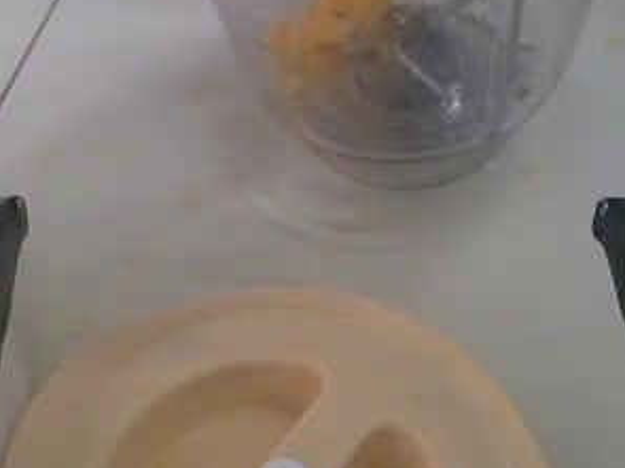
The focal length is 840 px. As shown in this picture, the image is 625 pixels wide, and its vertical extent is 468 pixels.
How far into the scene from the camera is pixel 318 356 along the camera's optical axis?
20.7cm

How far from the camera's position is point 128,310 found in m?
0.245

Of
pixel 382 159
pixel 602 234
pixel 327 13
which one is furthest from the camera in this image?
pixel 382 159

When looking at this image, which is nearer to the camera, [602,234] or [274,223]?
[602,234]

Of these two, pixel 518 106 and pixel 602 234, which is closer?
pixel 602 234

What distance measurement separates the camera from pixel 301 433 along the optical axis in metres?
0.191

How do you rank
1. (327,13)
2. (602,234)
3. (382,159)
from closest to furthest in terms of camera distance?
1. (602,234)
2. (327,13)
3. (382,159)

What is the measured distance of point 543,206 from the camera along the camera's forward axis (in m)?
0.251

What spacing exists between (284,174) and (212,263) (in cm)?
4.1

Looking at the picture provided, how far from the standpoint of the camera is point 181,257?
0.255 metres

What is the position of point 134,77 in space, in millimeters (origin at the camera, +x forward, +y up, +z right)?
(309, 59, -68)

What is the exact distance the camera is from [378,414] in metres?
0.196

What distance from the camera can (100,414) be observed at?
20.3 centimetres

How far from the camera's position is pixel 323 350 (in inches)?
8.19

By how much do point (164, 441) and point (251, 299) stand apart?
42 mm

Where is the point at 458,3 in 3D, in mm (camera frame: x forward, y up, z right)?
(194, 54, 34)

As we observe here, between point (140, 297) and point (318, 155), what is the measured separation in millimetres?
74

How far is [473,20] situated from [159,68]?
0.482 ft

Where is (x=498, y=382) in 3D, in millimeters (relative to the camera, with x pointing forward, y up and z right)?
(218, -37, 46)

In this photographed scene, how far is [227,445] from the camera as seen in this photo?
0.657ft

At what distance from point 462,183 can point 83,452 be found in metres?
0.135

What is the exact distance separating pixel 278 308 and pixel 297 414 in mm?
29
